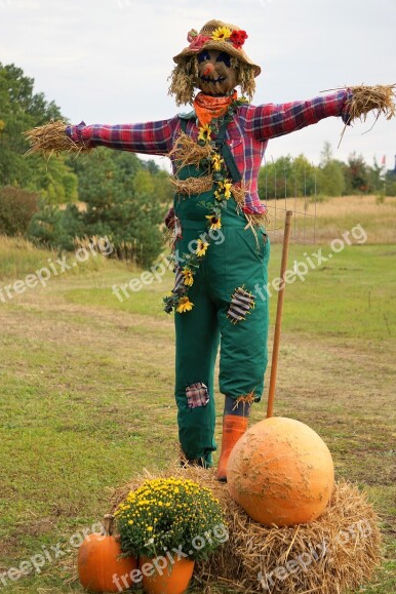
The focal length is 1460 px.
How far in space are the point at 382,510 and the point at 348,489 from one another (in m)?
1.20

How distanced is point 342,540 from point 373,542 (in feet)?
1.18

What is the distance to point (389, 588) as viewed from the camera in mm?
6112

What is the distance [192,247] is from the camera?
7091mm

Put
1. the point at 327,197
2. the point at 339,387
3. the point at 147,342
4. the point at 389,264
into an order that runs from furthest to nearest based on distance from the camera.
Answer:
the point at 327,197 → the point at 389,264 → the point at 147,342 → the point at 339,387

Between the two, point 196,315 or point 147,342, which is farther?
point 147,342

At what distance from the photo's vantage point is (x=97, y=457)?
9.42 m

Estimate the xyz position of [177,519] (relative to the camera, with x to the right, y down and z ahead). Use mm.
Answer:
(-78, 870, 5725)

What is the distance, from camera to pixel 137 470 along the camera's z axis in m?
8.90

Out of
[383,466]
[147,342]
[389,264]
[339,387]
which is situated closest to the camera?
[383,466]

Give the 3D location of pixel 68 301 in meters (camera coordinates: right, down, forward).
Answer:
(-2.06, 0.07, 23.22)

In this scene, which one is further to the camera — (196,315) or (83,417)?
(83,417)

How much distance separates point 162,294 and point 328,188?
35.7 m

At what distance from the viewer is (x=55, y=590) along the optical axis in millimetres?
5982

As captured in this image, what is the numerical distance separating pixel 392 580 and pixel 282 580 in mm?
590

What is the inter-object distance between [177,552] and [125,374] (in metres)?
8.45

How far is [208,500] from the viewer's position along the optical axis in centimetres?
600

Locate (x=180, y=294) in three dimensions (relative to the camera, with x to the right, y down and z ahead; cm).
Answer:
(-9, -1, 714)

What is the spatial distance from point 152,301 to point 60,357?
819 cm

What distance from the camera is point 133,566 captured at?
19.3ft

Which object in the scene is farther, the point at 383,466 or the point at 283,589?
the point at 383,466

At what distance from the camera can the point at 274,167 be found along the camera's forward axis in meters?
7.64

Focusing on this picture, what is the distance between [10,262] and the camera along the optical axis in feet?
97.6
